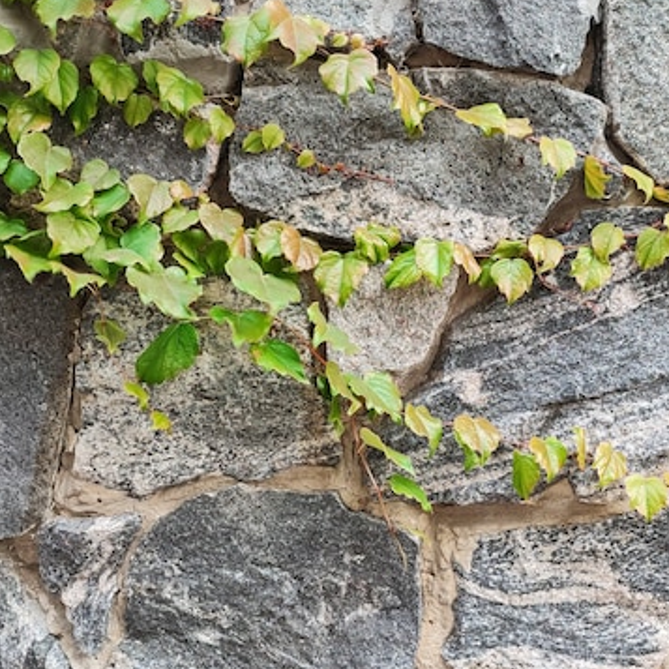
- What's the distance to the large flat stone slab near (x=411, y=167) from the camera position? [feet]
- 4.1 feet, roughly.
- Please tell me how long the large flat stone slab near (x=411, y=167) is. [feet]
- It's 1.1 feet long.
